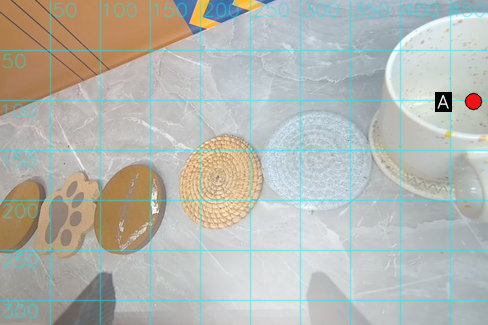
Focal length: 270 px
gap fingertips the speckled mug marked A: 0.274 metres
